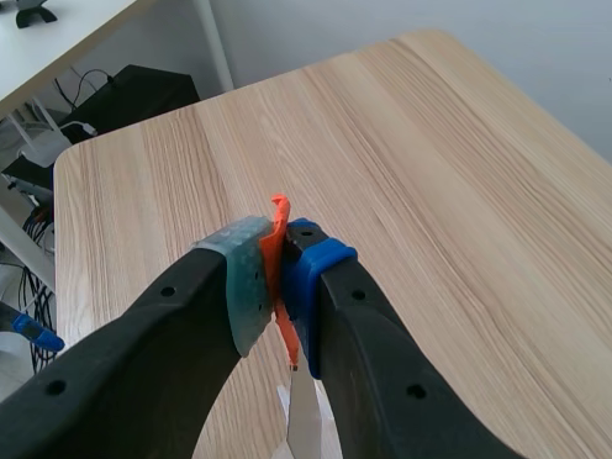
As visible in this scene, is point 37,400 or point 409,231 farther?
point 409,231

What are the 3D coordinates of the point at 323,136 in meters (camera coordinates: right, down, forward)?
(0.023, -0.118, 0.611)

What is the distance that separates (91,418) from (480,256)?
17.74 inches

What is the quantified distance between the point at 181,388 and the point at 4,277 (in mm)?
1688

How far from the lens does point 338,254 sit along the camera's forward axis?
105mm

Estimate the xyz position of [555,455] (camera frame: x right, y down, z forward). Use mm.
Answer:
(186, 168, 350)

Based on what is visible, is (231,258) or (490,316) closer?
(231,258)

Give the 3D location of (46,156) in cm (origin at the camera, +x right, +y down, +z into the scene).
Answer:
(-57.6, -16.3, 108.4)

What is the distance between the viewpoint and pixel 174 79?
1234 mm

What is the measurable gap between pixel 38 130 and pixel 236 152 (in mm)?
901

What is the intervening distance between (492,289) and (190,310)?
407mm

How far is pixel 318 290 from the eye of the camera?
4.01 inches

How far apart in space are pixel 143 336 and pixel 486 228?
46.1 cm

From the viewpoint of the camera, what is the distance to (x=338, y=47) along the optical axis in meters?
1.077

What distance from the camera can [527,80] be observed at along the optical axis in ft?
2.953

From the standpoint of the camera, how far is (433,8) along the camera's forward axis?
2.931 feet

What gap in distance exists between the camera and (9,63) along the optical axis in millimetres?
864

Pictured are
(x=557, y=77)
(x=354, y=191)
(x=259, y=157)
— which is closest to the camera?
(x=354, y=191)

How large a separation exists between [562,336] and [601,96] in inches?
25.03

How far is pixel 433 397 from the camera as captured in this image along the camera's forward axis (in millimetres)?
65

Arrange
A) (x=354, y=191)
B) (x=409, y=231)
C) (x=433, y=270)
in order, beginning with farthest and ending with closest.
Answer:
1. (x=354, y=191)
2. (x=409, y=231)
3. (x=433, y=270)

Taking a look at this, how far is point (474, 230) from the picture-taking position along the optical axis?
48.8 centimetres

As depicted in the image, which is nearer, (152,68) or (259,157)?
(259,157)
